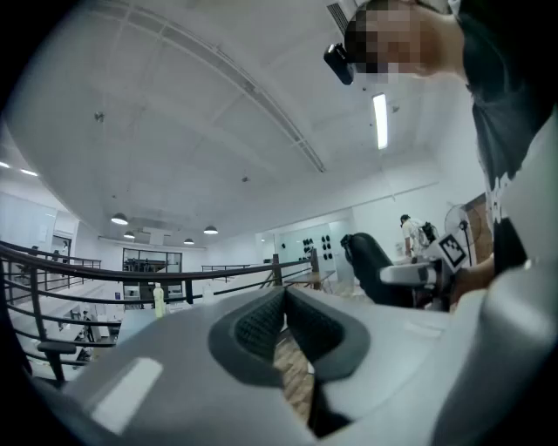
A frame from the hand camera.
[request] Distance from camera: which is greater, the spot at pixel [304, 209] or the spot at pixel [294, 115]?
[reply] The spot at pixel [304, 209]
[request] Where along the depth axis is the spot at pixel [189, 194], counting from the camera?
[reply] Approx. 13.7 feet
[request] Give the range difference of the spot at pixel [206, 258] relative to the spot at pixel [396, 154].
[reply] Approx. 13.0 feet
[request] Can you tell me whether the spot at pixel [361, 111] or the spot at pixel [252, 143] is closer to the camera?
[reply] The spot at pixel [361, 111]
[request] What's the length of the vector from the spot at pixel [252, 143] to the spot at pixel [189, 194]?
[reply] Approx. 10.4 feet
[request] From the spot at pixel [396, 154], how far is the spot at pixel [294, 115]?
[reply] Approx. 9.7 feet
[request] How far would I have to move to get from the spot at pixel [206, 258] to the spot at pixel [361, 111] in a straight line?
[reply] Approx. 28.3 feet
